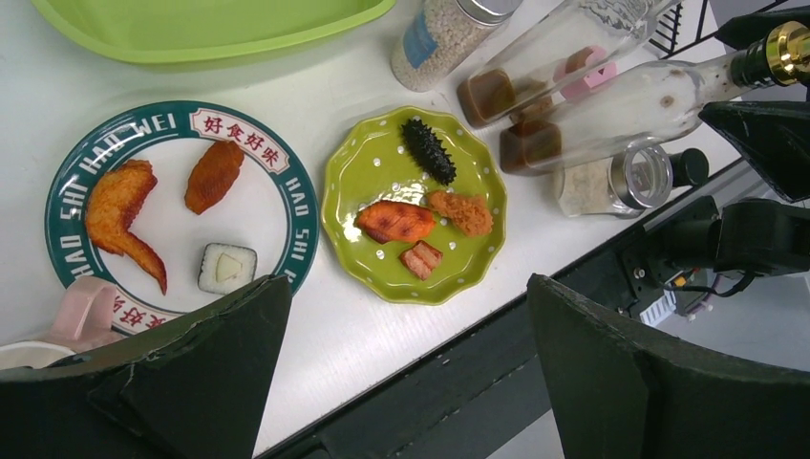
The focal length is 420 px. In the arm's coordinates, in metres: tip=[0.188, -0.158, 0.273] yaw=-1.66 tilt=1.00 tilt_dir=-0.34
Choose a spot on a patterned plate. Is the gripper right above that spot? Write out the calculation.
Patterned plate: pixel (263, 219)
Spot straight below the gripper: (308, 272)
Gap right in the picture ~ -0.041 m
Gap up in the picture ~ 0.048 m
Picture right, in the arm's axes = (cos(yaw), sin(yaw)) = (cos(-1.66), sin(-1.66)) = (-0.089, -0.996)
Picture up, in the arm's axes = (-sin(yaw), cos(yaw)) = (0.996, -0.089)
Move = gap right * picture right + gap up * picture up = -0.041 * (-0.089, -0.996) + 0.048 * (0.996, -0.089) = (0.051, 0.037) m
Target = tip + move = (0.188, -0.158) + (0.051, 0.037) = (0.239, -0.121) m
Distance to move = sqrt(0.051**2 + 0.037**2) = 0.063 m
Lined up (within 0.02 m)? 0.063 >= 0.02, so no
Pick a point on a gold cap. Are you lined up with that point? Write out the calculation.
Gold cap: pixel (788, 38)
Spot straight below the gripper: (308, 272)
Gap right in the picture ~ 0.228 m
Gap up in the picture ~ 0.137 m
Picture right, in the arm's axes = (cos(yaw), sin(yaw)) = (cos(-1.66), sin(-1.66)) = (-0.089, -0.996)
Picture up, in the arm's axes = (-sin(yaw), cos(yaw)) = (0.996, -0.089)
Move = gap right * picture right + gap up * picture up = 0.228 * (-0.089, -0.996) + 0.137 * (0.996, -0.089) = (0.116, -0.239) m
Target = tip + move = (0.188, -0.158) + (0.116, -0.239) = (0.304, -0.397) m
Distance to move = sqrt(0.116**2 + (-0.239)**2) = 0.266 m
Lined up (within 0.02 m)? 0.266 >= 0.02, so no
